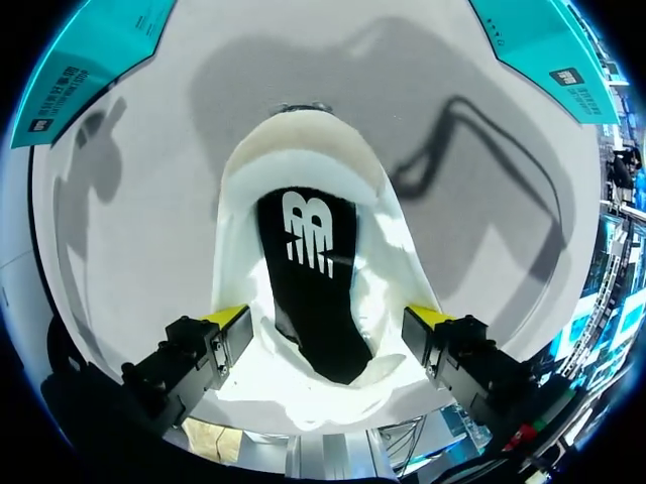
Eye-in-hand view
(1) What's nearer the camera in this picture, the spot at pixel (154,157) or the spot at pixel (493,200)? Tell me briefly.
Solution: The spot at pixel (154,157) is closer to the camera.
(2) What's nearer the camera in this picture, the spot at pixel (326,73) or the spot at pixel (414,231)? Tell me briefly.
Solution: The spot at pixel (326,73) is closer to the camera.
(3) What's nearer the camera in this picture, the spot at pixel (465,253) or the spot at pixel (183,187)? Tell me briefly.
Solution: The spot at pixel (183,187) is closer to the camera.
(4) What's the range from the camera to the spot at pixel (174,291) in centimetres? Tell me briefly.
Solution: Estimated at 18.0 cm.
(5) I need the actual distance from the spot at pixel (493,200) to the spot at pixel (414,231), not the on-screen one. Report lengths in centimetres. Tell me briefly.
Solution: roughly 10.6 cm
(6) I want to know how far the spot at pixel (174,291) is from the spot at pixel (465,253). Report lengths in centimetres. Tell me briefly.
Solution: About 31.2 cm.
